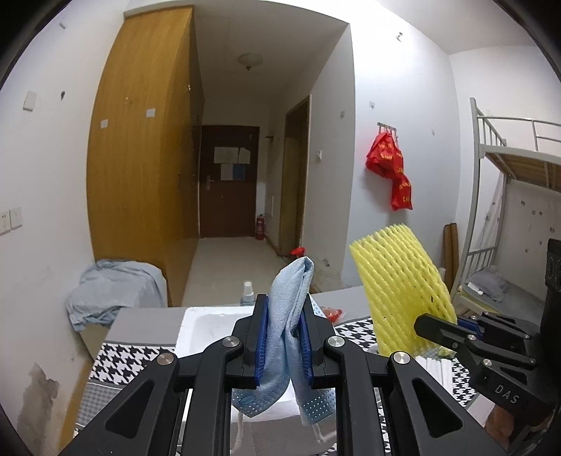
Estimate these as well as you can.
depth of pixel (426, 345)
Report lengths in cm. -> Its depth is about 13.0 cm.
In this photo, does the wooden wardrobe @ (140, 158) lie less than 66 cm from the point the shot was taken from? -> No
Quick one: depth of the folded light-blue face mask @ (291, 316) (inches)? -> Roughly 3.9 in from the viewpoint.
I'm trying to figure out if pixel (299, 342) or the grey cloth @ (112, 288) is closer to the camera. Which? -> The closer one is pixel (299, 342).
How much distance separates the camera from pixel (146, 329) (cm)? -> Depth: 41.7 cm.
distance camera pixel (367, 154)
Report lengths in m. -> Estimated at 1.323 m.
